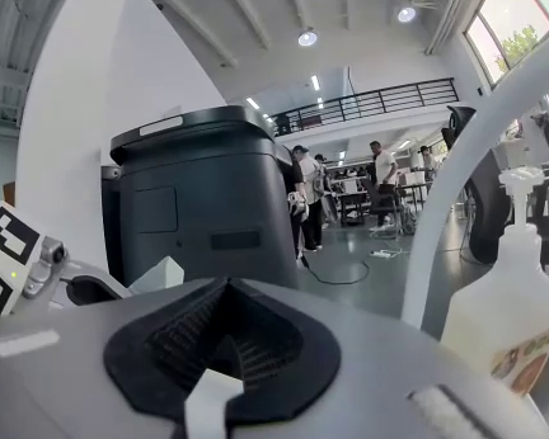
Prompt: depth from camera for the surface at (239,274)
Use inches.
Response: 18.1 in

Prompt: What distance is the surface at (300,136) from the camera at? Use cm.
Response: 539.2 cm

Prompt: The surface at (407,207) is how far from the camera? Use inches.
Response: 116.1 in

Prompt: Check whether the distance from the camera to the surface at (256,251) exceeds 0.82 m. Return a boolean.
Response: false

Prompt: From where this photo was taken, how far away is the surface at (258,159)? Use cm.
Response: 46.8 cm

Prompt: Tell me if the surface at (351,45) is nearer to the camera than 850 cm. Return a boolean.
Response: true

